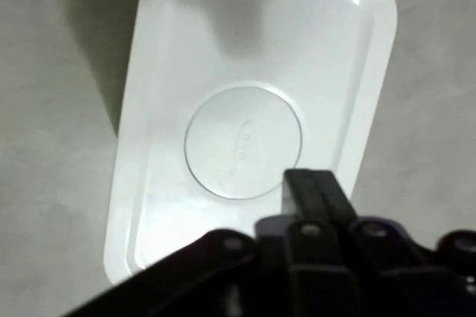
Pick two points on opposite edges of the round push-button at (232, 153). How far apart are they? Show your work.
Actual size ≈ 4.9 cm
Endpoints: (205, 187), (278, 98)
Size in pixels = sqrt((278 - 205)^2 + (187 - 98)^2) = 115 px
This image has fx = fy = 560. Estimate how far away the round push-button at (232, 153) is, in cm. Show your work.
Depth = focal length * actual size / size in pixels = 560 * 4.9 / 115 = 23.9 cm
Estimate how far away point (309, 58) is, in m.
0.228
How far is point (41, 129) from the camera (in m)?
0.387
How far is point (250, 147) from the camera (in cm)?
23.6
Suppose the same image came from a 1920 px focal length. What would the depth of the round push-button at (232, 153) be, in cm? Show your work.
Depth = focal length * actual size / size in pixels = 1920 * 4.9 / 115 = 81.8 cm
